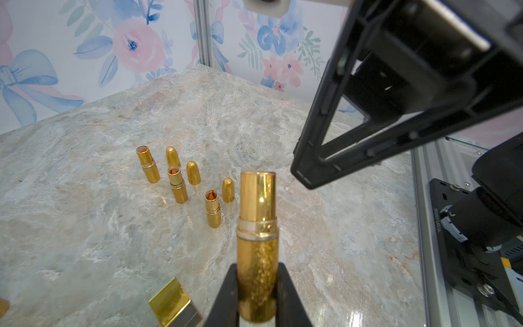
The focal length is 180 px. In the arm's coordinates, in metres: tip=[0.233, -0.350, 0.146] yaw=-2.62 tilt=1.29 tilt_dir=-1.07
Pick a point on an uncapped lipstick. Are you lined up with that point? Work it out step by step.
Uncapped lipstick: pixel (257, 254)
Spot straight below the gripper: (258, 269)
Offset right in the image ≈ -0.002 m
Offset up in the image ≈ -0.006 m (measured in the arm's xy plane; from this camera angle, the point appears above the landing spot)
Image right, in the arm's axes = (cos(yaw), sin(yaw)) = (cos(-2.62), sin(-2.62)) = (-0.867, -0.498)
Image up, in the arm's axes = (-sin(yaw), cos(yaw)) = (0.498, -0.867)
Move = offset right · image right + offset up · image up = -0.002 · (-0.867, -0.498) + (-0.006) · (0.498, -0.867) = (-0.001, 0.006) m
New position = tip + move = (0.233, -0.350) + (-0.001, 0.006) = (0.232, -0.344) m
Length of the move = √((-0.001)² + 0.006²) = 0.006 m
Lined up (within 0.02 m)? 0.006 < 0.02, so yes
